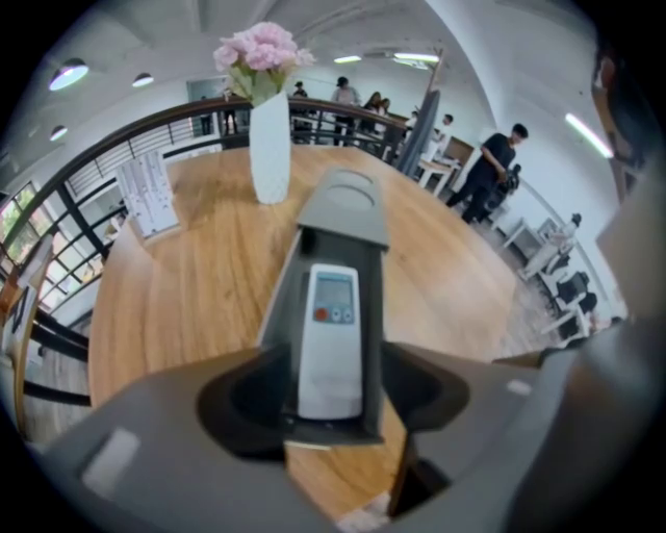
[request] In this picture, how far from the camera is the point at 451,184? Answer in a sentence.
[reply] The range from the camera to the point at 451,184 is 134.1 inches.
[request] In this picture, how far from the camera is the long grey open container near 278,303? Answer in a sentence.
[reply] The range from the camera to the long grey open container near 278,303 is 5.4 inches.
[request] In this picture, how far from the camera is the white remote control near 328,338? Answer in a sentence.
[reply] The range from the camera to the white remote control near 328,338 is 5.9 inches.
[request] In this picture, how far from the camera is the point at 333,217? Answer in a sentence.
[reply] The range from the camera to the point at 333,217 is 8.0 inches.
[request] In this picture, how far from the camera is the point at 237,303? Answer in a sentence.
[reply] The range from the camera to the point at 237,303 is 7.0 inches.
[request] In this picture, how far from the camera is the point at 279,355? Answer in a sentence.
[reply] The range from the camera to the point at 279,355 is 2.9 inches.
